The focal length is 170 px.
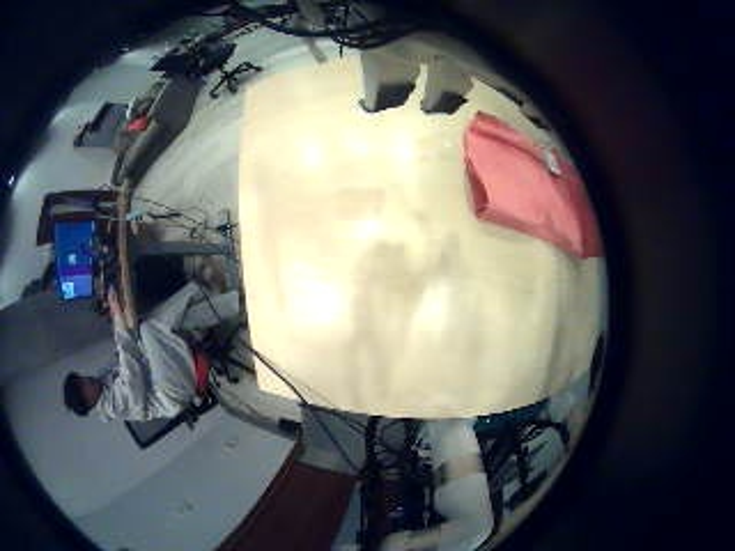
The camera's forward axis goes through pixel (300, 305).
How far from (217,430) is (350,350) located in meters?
2.002

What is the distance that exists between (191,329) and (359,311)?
2.945 feet

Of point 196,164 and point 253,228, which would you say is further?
point 196,164

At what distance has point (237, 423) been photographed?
1.582 m

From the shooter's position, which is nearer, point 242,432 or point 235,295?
point 235,295

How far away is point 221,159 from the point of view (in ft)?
3.777

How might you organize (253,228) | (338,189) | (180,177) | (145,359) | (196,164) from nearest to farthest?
(338,189) < (253,228) < (145,359) < (196,164) < (180,177)

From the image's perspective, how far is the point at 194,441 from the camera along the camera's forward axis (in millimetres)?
1257

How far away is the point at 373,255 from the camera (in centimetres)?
22.0

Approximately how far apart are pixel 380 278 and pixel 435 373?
0.173 meters

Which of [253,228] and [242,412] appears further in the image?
[242,412]

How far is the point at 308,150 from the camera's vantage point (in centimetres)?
21.5

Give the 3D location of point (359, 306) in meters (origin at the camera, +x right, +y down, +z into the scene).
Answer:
(0.086, 0.001, 0.243)

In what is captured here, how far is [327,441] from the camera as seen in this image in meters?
0.540

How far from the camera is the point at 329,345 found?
27.6 cm

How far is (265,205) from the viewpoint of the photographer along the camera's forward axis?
0.879 ft

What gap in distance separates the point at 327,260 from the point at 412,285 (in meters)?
0.125

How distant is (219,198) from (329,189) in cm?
146.2

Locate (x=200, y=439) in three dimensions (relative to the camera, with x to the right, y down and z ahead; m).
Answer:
(-1.017, 1.378, 1.308)

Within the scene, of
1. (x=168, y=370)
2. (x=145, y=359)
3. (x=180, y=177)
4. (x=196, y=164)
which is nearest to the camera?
(x=145, y=359)

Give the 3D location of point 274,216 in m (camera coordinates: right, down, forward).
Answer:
(-0.043, -0.148, 0.266)

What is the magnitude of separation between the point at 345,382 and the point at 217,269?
1.273 m

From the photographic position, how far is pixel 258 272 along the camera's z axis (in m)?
0.301
